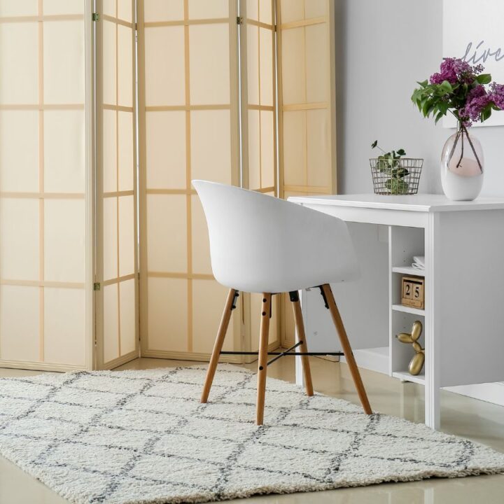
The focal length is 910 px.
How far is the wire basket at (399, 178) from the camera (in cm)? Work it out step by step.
Endpoints: (370, 172), (421, 172)
Actual size ≈ 19.5 cm
Apparent size = 421 − 370 = 51 px
Depth = focal length × actual size ÷ apparent size = 910 × 19.5 ÷ 51 = 347.9 cm
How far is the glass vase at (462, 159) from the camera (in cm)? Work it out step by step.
Endpoints: (462, 127), (462, 201)
Actual size ≈ 25.0 cm
Apparent size = 201 − 127 = 74 px
Depth = focal length × actual size ÷ apparent size = 910 × 25.0 ÷ 74 = 307.4 cm
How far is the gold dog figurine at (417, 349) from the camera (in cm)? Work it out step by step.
Endpoints: (414, 321), (417, 375)
Actual size ≈ 18.9 cm
Apparent size = √((417 − 414)² + (375 − 321)²) = 54 px
Depth = focal length × actual size ÷ apparent size = 910 × 18.9 ÷ 54 = 318.5 cm
